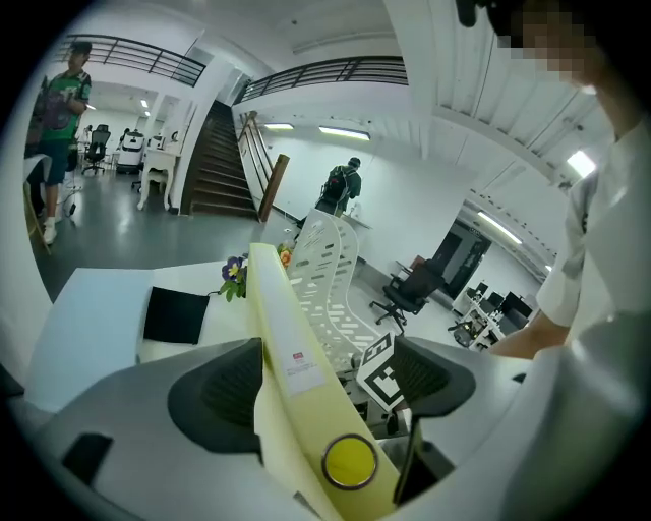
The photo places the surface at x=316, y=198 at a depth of 3.47 m.
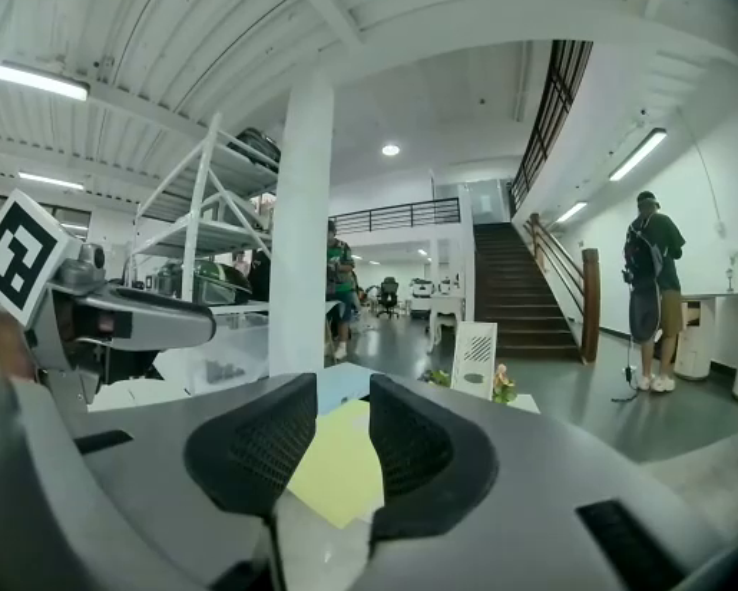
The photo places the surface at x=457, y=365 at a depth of 0.53 m.
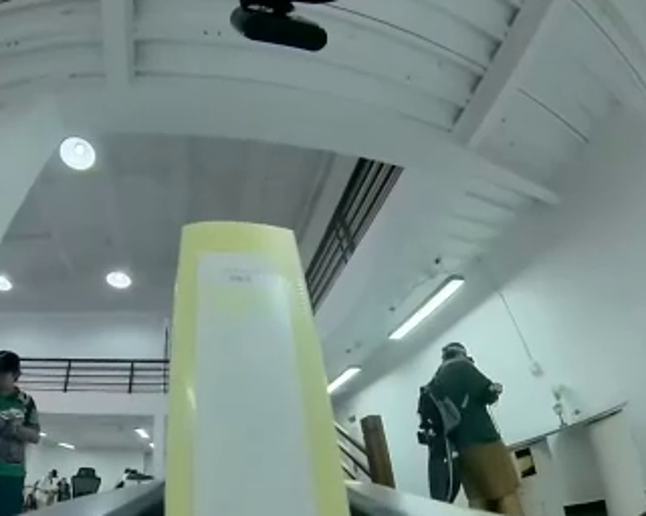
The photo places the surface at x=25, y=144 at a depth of 0.85 m.
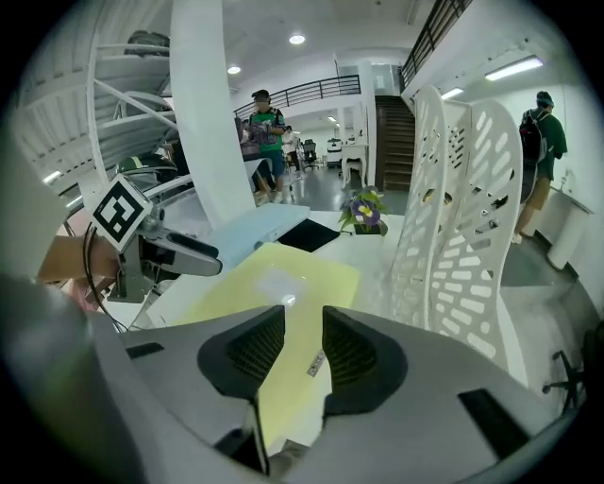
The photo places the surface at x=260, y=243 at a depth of 0.38 m.
